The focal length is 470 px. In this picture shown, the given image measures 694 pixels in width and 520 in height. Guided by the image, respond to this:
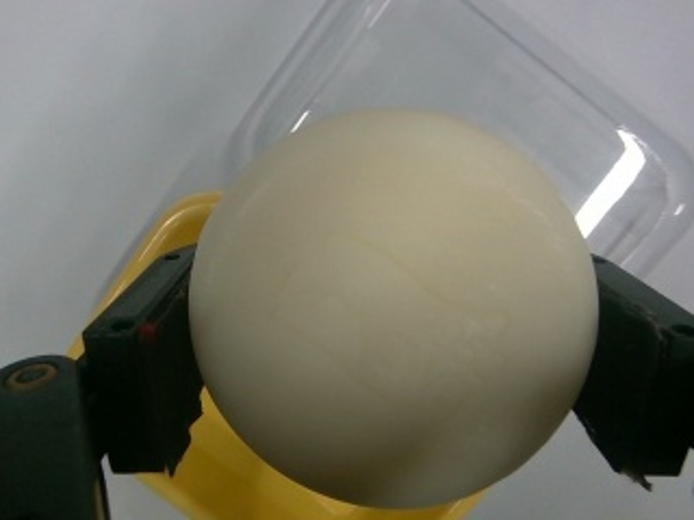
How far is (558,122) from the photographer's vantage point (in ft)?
0.54

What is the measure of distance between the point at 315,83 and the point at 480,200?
11.5cm

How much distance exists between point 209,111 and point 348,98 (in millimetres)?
50

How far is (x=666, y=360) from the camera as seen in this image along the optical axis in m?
0.07

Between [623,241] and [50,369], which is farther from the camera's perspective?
[623,241]

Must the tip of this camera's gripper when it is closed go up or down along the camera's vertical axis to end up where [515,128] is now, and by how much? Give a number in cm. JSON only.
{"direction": "up", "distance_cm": 5.2}

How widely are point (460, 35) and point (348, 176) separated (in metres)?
0.12

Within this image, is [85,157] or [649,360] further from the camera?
[85,157]

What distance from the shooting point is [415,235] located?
0.214 feet

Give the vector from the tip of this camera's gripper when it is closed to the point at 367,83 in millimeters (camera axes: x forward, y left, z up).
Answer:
(50, 0, 68)

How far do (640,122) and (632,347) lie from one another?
4.86 inches

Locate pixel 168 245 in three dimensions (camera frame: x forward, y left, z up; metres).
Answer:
(0.148, 0.057, 0.004)

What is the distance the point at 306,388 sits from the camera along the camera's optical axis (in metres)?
0.07

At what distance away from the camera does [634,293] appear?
78 mm

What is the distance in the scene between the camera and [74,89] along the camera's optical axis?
166 mm

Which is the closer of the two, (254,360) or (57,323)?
(254,360)

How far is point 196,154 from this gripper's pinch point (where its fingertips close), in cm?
9.4

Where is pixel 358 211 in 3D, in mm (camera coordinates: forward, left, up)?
(66, -2, 7)

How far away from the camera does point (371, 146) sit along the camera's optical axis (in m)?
0.07

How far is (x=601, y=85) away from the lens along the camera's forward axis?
0.16m

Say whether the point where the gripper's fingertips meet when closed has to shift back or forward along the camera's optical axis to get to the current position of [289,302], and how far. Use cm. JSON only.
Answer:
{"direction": "back", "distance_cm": 4.5}

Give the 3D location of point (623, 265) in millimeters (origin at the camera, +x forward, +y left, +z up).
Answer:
(170, -99, -2)

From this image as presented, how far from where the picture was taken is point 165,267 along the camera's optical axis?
0.09 meters

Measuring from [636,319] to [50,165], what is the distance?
188 mm
